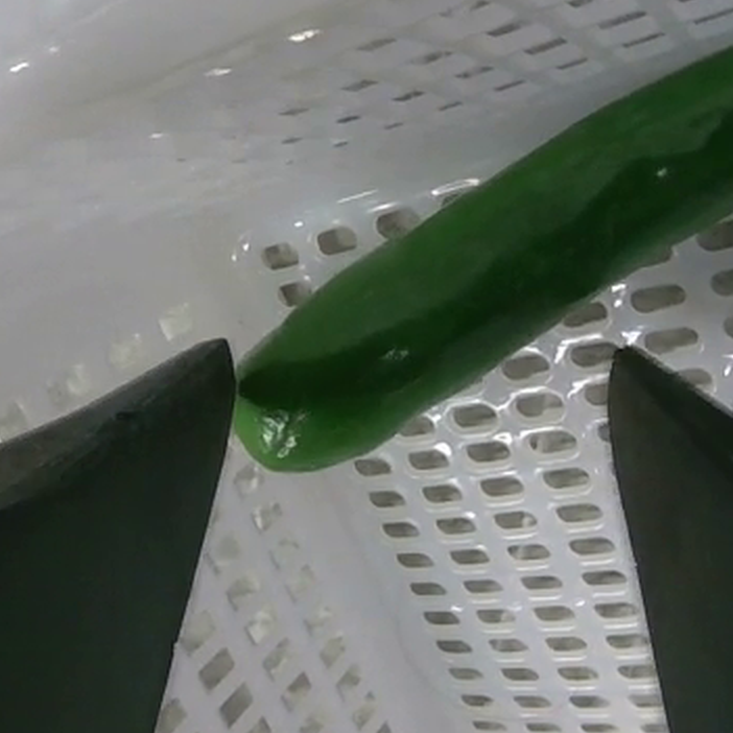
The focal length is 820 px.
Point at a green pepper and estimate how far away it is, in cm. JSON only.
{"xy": [439, 303], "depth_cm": 13.0}
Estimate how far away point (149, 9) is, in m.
0.059
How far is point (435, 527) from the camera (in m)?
0.203
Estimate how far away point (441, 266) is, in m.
0.131
